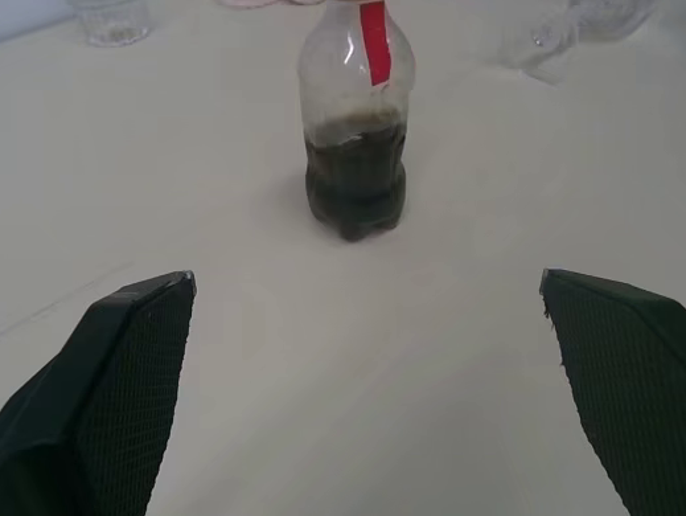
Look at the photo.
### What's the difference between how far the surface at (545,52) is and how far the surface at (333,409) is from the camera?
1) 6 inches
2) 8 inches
2

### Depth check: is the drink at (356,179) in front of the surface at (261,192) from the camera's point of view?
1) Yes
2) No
1

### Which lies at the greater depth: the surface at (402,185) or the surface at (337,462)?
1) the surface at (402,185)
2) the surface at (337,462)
1

